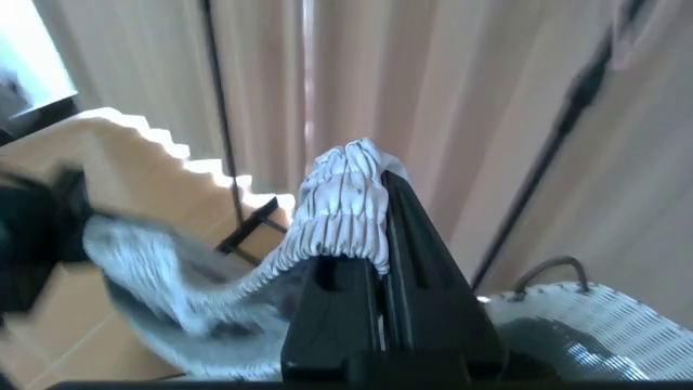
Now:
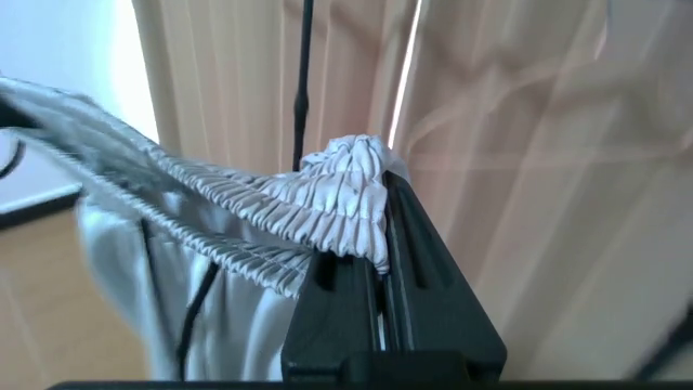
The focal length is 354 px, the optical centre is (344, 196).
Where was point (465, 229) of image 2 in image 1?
[394, 91]
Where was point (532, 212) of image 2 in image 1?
[453, 61]
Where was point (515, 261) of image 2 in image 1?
[443, 116]
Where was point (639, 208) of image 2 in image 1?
[544, 36]
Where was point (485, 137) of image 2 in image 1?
out of view
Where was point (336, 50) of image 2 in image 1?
out of view
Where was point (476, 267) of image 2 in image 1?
[409, 129]
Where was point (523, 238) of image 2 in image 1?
[447, 91]
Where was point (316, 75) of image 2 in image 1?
out of view
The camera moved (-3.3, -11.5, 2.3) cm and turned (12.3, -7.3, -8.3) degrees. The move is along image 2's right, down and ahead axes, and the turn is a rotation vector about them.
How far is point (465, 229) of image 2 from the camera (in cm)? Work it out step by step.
In image 1: (394, 91)
Lens distortion: small
Without the rotation = (394, 91) rotated by (-12.3, 7.3, 8.3) degrees = (448, 179)
Parallax in y = 179 - 229 = -50 px
Pixels from centre = 179 - 196 = -17 px
Depth = (focal length × move down - pixels from centre × move ahead) / parallax = (354 × (-11.5) - (-17) × 2.3) / (-50) = (-4071 - (-39.1)) / (-50) = -4031.9 / (-50) = 80.6 cm
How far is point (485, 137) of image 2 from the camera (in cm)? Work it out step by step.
In image 1: out of view, so can't triangulate
Depth by eye ≈ 68.5 cm
